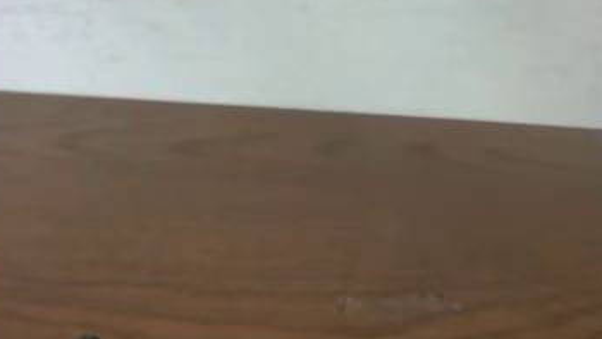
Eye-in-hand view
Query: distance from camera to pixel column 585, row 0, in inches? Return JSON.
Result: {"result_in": 21.5}
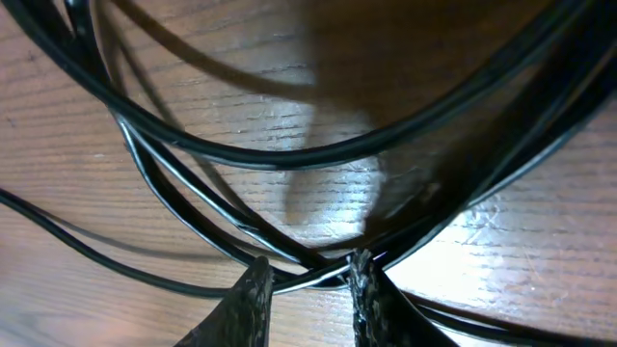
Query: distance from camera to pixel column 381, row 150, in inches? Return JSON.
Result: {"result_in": 3.1}
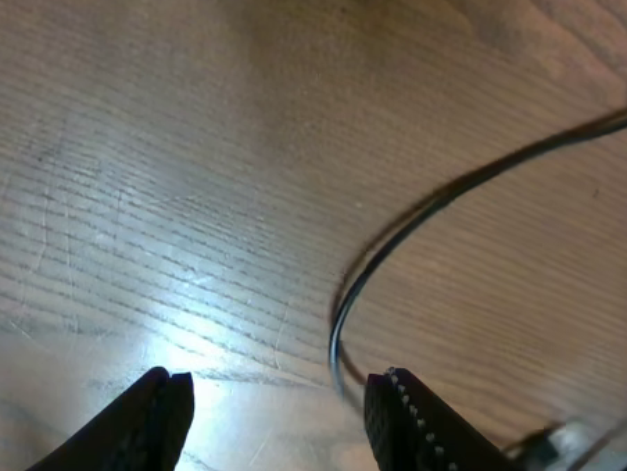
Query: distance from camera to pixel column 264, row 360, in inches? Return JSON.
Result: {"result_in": 8.9}
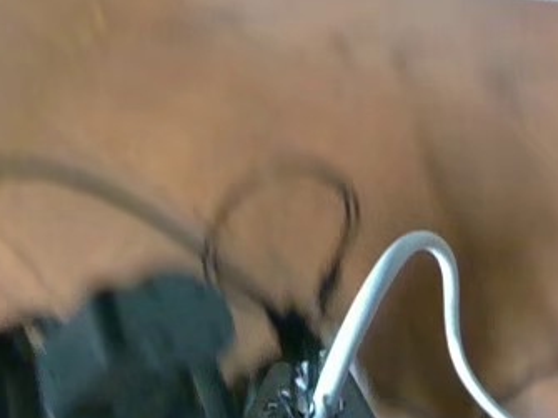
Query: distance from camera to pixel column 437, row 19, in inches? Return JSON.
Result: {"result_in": 22.8}
